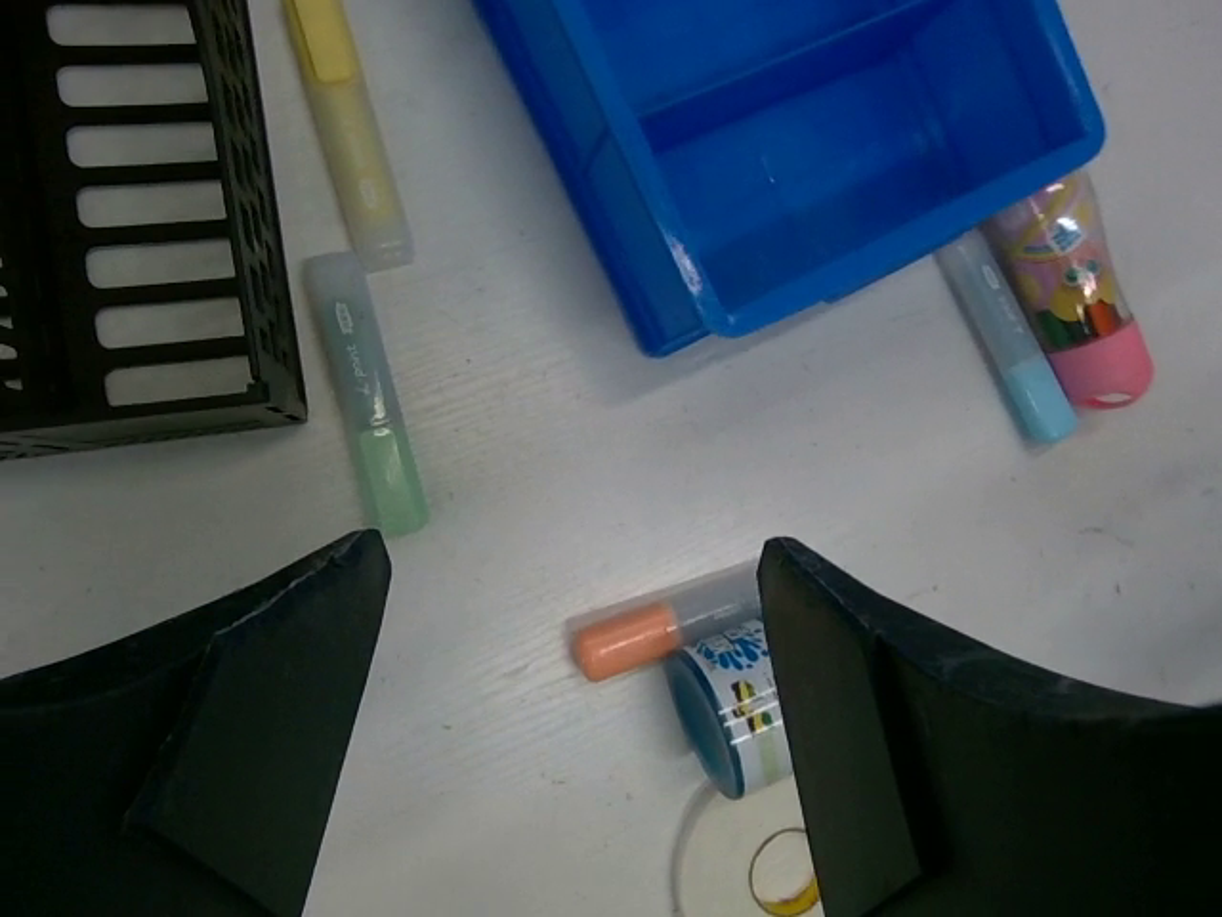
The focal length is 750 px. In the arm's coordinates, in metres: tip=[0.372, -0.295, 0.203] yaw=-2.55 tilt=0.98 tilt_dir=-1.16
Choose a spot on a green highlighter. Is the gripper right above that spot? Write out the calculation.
Green highlighter: at (373, 430)
Spot straight below the gripper: (476, 533)
Gap right in the picture ≈ -0.044 m
Gap up in the picture ≈ 0.042 m
Picture right, in the arm's axes = (cos(yaw), sin(yaw)) = (cos(-2.55), sin(-2.55)) = (-0.830, -0.558)
Picture up, in the arm's axes = (-sin(yaw), cos(yaw)) = (0.558, -0.830)
Move = gap right × picture right + gap up × picture up = -0.044 × (-0.830, -0.558) + 0.042 × (0.558, -0.830) = (0.060, -0.010) m
New position = tip + move = (0.372, -0.295) + (0.060, -0.010) = (0.432, -0.305) m
Length of the move = √(0.060² + (-0.010)²) = 0.061 m
Lined up (within 0.02 m)? 0.061 ≥ 0.02, so no
